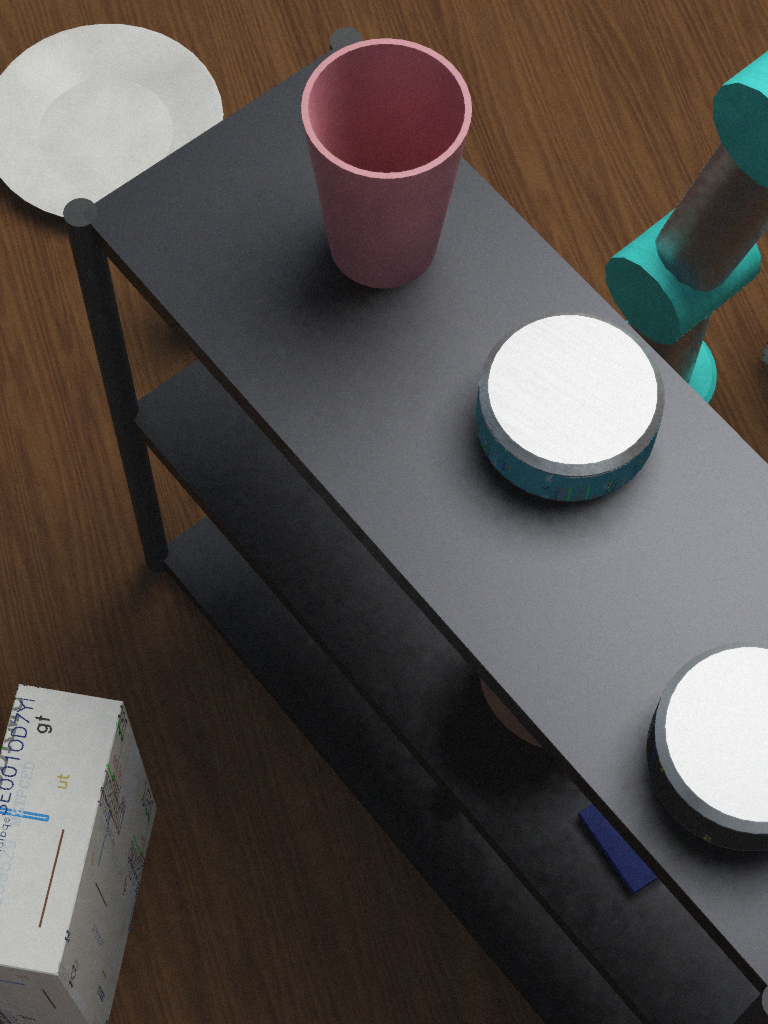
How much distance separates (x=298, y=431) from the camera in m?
0.931

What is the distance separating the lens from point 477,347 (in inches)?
37.45

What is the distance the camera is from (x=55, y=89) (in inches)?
60.33

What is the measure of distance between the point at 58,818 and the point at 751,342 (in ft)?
2.135

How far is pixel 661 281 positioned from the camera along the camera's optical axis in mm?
1241

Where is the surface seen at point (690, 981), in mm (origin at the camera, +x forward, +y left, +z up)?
(1033, -160, -244)

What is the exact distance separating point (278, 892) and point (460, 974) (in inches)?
5.02

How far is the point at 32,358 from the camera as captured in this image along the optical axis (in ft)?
4.722

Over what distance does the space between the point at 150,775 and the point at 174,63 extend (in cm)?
56.7

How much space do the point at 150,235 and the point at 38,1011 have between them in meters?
0.473

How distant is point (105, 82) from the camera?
153.8cm

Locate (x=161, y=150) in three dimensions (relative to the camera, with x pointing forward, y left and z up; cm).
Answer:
(151.2, 17.0, 27.6)

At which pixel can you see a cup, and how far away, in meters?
(385, 132), 0.941 meters

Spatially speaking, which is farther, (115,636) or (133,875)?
(115,636)

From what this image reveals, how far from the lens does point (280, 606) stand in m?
1.343

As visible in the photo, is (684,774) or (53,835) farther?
(53,835)

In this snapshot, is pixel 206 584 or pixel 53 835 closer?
pixel 53 835

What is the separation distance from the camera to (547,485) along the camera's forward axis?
35.46 inches
